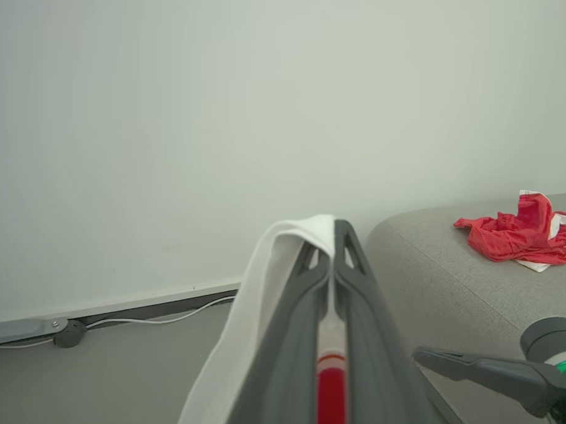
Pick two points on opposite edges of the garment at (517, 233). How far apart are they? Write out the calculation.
True span ≈ 13.6 cm
Opposite edges: (498, 261), (545, 196)
Span in pixels = √((545 - 498)² + (261 - 196)²) = 80 px
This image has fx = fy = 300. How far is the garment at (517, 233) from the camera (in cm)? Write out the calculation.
Depth = focal length × true span / span in pixels = 300 × 13.6 / 80 = 51.0 cm
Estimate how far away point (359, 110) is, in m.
0.682
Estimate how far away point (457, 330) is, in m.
0.496
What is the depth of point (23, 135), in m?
0.448
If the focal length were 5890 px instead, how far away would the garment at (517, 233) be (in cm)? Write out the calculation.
Depth = focal length × true span / span in pixels = 5890 × 13.6 / 80 = 1001.3 cm
